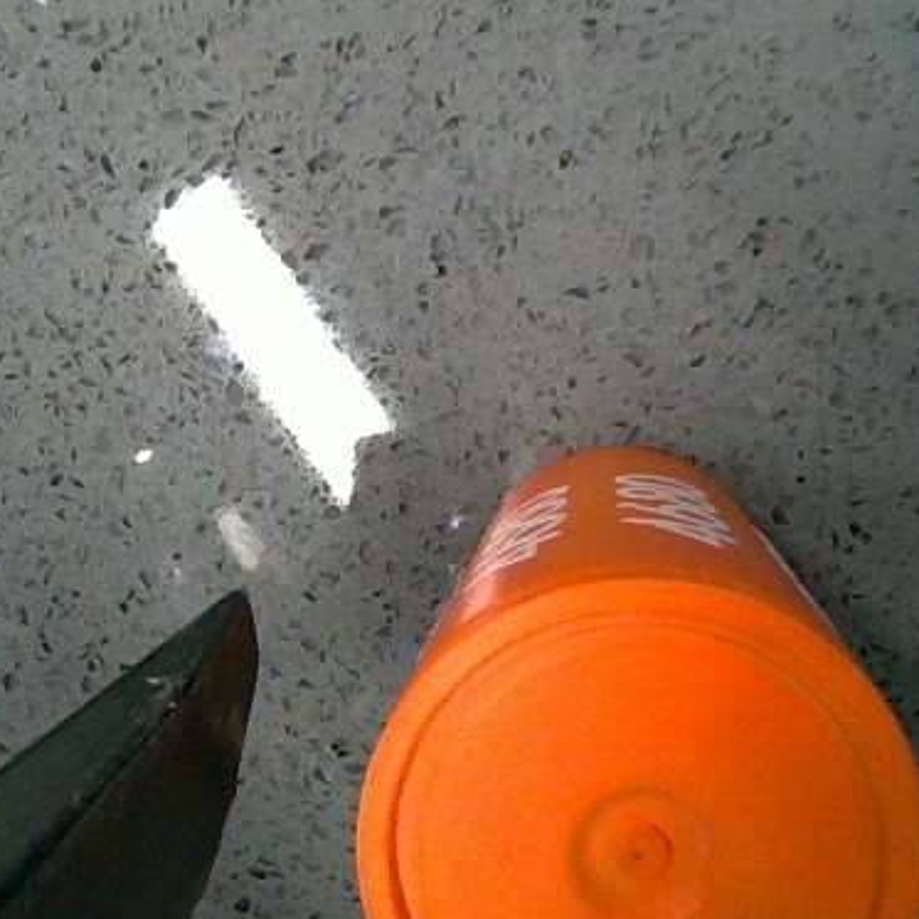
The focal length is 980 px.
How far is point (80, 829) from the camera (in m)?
0.068
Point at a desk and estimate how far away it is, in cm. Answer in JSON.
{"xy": [757, 168], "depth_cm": 15.1}
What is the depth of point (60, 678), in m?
0.156
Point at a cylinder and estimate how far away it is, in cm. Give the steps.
Location: (644, 779)
Endpoints: (392, 712), (893, 712)
Span in pixels = 893 − 392 = 501 px
Physical span ≈ 3.9 cm
Distance from the camera = focal length × physical span / span in pixels = 980 × 3.9 / 501 = 7.6 cm
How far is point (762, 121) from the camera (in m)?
0.150
